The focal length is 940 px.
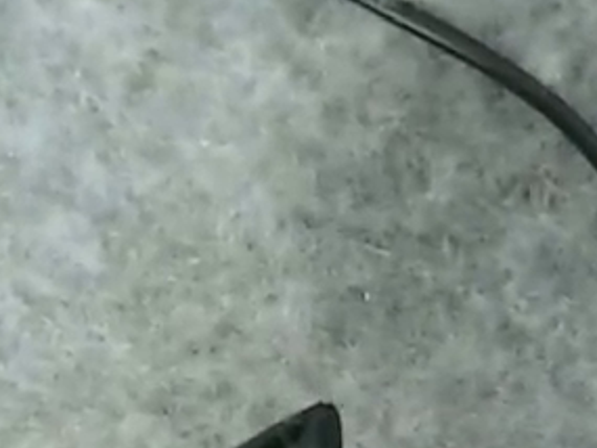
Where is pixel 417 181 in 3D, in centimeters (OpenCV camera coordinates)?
(1.7, -0.6, 13.5)

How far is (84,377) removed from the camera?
0.471ft

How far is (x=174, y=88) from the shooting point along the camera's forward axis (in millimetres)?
137

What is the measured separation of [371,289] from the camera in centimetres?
13.8

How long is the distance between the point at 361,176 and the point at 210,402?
0.133 feet

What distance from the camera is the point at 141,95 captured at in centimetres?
13.8

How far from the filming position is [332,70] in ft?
0.441

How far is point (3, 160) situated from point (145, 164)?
2.0cm

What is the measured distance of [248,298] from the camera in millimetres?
140

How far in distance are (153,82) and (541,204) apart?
5.7 cm

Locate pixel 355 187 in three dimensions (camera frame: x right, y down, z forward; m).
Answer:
(0.008, -0.005, 0.136)

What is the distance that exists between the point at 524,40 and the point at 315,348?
5.4 centimetres

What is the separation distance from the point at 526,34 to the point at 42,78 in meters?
0.067

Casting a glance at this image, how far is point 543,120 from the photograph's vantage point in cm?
13.2

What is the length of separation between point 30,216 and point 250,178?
1.25 inches

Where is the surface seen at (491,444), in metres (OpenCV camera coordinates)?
(0.029, 0.033, 0.139)

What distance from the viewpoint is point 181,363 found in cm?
14.2

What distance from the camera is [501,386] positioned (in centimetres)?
13.8
